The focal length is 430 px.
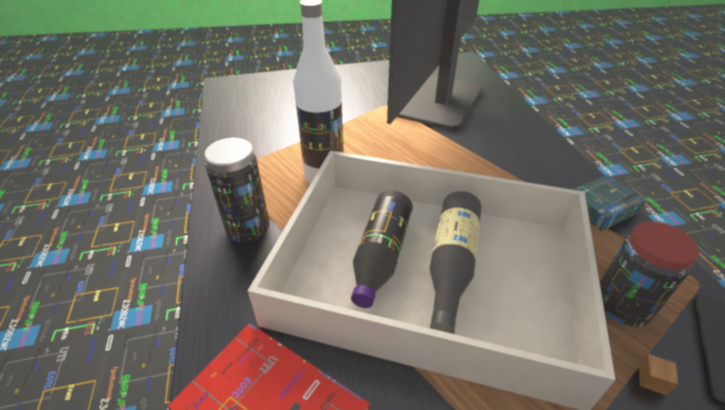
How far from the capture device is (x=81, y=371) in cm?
131.5

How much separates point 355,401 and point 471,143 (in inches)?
22.71

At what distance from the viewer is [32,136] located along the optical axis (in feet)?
7.581

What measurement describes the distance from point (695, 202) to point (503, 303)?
185.1 centimetres

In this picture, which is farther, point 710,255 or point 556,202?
point 710,255

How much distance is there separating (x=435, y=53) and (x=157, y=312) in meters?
1.253

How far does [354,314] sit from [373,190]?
30.1 cm

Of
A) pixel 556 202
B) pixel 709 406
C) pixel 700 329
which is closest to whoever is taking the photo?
pixel 709 406

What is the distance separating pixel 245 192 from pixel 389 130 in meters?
0.403

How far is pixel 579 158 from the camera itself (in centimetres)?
83.0

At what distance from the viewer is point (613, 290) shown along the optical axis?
535mm

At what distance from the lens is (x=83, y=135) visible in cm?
231.6

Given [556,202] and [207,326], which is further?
[556,202]

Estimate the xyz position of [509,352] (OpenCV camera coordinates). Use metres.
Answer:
(0.153, 0.153, 0.443)

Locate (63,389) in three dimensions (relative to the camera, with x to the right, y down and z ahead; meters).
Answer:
(-0.893, 0.553, 1.273)

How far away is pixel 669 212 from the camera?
1.849m

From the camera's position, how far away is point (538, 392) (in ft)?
1.553

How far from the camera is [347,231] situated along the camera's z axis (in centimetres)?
67.7

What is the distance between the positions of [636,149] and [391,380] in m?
2.247

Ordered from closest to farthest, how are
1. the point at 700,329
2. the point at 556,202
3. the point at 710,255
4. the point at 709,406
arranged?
the point at 709,406 → the point at 700,329 → the point at 556,202 → the point at 710,255

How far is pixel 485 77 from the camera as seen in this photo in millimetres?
1096

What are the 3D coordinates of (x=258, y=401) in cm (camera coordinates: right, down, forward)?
(-11.2, 21.3, 46.0)
